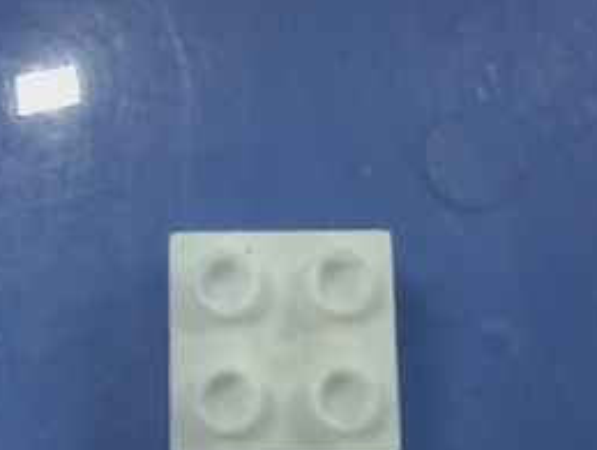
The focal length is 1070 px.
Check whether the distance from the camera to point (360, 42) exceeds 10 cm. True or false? true
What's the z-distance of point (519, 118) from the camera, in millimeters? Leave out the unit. 178
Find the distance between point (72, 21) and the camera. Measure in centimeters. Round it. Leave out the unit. 18
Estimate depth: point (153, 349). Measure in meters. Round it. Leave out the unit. 0.16
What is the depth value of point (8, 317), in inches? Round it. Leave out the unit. 6
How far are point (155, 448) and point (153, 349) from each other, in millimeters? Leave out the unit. 15
